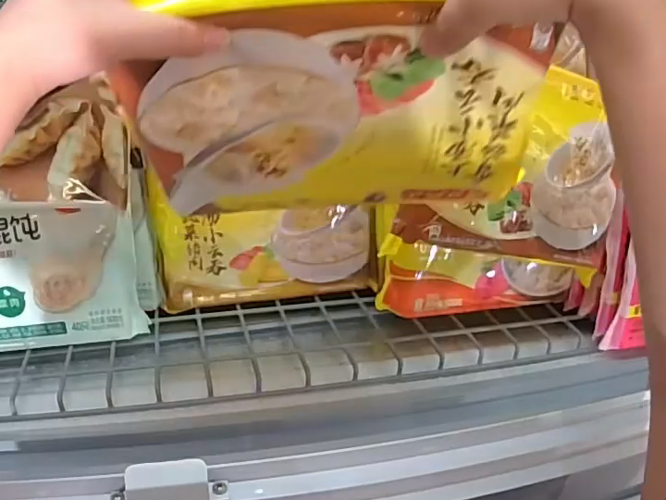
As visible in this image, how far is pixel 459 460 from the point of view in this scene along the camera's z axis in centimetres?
29.0

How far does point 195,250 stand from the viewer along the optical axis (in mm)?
584

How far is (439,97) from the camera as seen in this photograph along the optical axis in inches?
11.72

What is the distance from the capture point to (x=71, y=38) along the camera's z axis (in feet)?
0.696

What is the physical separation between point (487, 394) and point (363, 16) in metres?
0.371

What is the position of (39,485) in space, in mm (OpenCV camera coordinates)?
(-142, 118, 240)

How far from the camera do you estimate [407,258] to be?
1.936ft

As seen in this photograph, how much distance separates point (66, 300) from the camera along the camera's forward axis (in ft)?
1.645

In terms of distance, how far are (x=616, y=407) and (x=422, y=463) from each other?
153 mm

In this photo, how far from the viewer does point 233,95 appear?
28.7 centimetres

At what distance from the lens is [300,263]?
0.644m

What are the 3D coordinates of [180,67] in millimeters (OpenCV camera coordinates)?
(-68, -90, 264)

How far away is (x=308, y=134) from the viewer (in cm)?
31.2

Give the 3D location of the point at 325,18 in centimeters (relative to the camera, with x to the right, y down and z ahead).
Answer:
(0.3, -10.7, 25.5)
